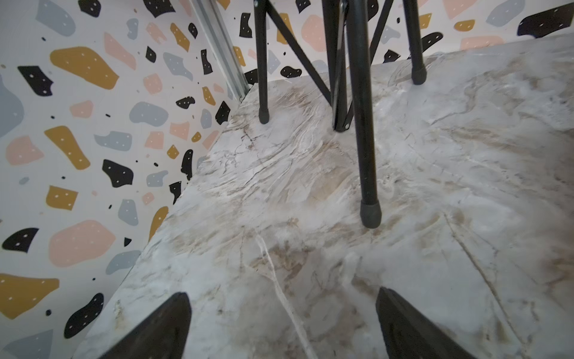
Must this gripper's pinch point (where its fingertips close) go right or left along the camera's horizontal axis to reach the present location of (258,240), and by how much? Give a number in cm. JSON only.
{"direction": "left", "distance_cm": 2.7}

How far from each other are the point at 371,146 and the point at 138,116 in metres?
0.332

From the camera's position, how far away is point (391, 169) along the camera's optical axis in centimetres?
22.2

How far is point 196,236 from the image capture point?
24.3 cm

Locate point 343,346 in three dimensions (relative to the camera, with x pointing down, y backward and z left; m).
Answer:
(0.108, -0.145, -0.043)

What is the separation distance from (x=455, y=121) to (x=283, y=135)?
0.217 meters

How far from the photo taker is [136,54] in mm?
295

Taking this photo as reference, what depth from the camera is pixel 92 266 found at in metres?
0.263

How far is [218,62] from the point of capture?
440mm

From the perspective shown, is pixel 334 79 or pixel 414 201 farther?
pixel 334 79

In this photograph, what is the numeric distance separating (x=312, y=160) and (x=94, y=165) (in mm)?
282

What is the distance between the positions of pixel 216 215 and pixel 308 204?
118 millimetres

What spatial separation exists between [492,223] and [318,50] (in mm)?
383

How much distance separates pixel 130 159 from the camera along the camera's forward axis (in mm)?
298

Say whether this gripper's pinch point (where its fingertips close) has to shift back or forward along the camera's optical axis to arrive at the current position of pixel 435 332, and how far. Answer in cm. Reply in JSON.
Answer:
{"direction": "back", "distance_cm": 3.0}

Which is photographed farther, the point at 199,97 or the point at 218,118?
the point at 218,118

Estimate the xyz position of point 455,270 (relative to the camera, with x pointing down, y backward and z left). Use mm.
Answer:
(59, -152, -131)

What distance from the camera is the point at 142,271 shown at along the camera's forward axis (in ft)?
0.773

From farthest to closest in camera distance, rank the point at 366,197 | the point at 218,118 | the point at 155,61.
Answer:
1. the point at 218,118
2. the point at 155,61
3. the point at 366,197

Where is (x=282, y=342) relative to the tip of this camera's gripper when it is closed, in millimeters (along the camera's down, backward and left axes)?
(62, -61, 1)

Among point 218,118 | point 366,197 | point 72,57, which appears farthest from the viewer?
point 218,118

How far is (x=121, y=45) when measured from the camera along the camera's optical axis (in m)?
0.276

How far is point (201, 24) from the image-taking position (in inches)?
15.39

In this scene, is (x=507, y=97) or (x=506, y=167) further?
(x=507, y=97)

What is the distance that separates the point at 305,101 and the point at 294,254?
0.855 feet

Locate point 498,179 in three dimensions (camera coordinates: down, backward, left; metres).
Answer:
(-0.006, -0.183, -0.196)

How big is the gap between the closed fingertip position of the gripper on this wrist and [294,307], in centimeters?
8.6
